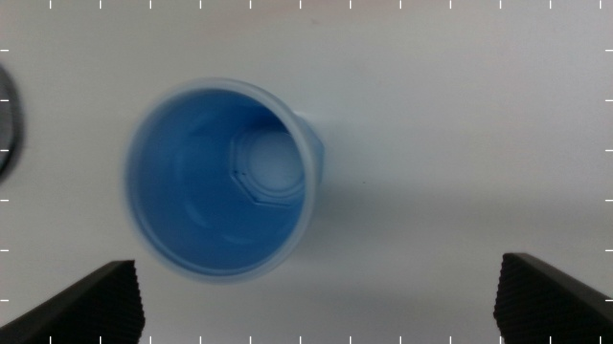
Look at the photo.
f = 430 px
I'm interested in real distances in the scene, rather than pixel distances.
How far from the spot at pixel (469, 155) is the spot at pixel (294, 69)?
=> Approximately 9.8 centimetres.
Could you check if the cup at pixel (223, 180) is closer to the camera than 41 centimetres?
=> Yes
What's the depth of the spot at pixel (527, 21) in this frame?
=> Its depth is about 20.3 centimetres.
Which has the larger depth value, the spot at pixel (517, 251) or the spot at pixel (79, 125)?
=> I think the spot at pixel (79, 125).
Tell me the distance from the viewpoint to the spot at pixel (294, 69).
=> I'd say 22.5 centimetres.
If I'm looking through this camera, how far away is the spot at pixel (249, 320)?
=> Maybe 24.5 centimetres.
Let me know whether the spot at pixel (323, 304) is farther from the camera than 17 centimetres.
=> Yes
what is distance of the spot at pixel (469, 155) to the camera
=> 21.4 centimetres.
